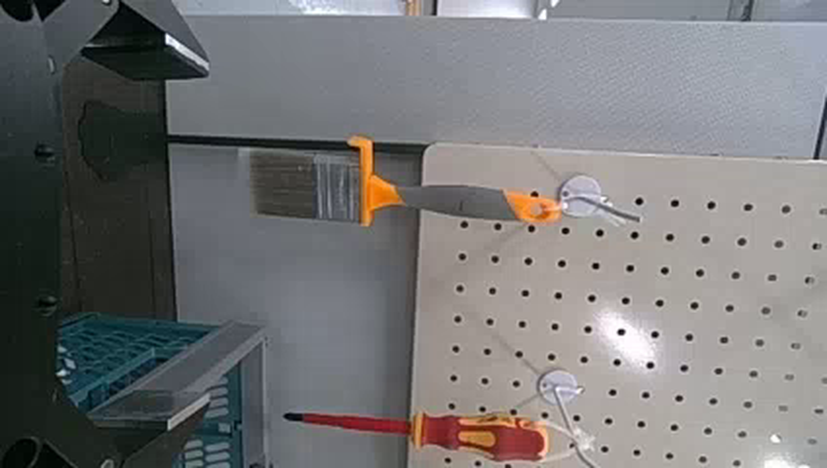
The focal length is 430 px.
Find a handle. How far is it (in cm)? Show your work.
Position in the image: (504, 437)
Endpoints: (412, 437), (549, 437)
Span in the image = 549 − 412 = 137 px
True span ≈ 10.0 cm
Depth = focal length × true span ÷ span in the image = 430 × 10.0 ÷ 137 = 31.4 cm
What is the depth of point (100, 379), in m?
0.25
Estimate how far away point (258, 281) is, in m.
0.43
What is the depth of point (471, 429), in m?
0.31
